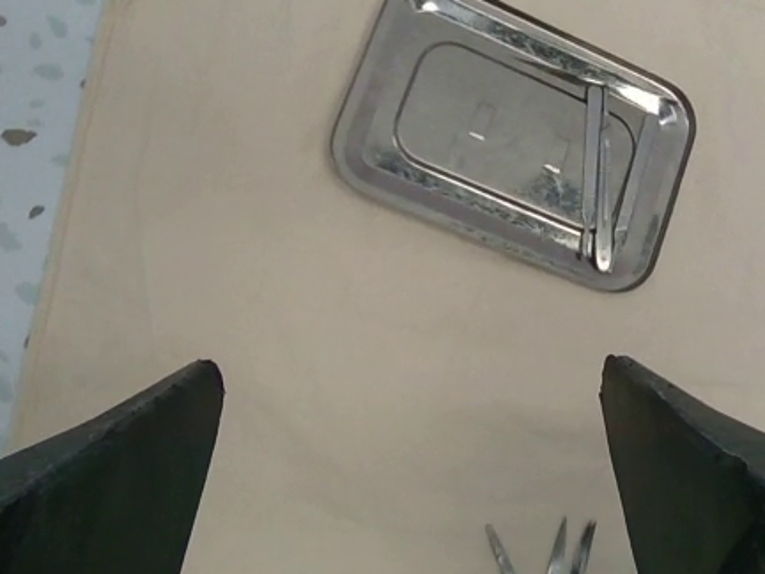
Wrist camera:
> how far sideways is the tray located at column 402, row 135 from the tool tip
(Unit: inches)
Maybe 0.9 inches to the left.
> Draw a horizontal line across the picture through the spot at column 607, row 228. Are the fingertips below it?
Yes.
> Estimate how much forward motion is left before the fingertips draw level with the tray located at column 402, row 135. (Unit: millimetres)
That'd be 293 millimetres.
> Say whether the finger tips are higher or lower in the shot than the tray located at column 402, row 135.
The finger tips are lower in the shot.
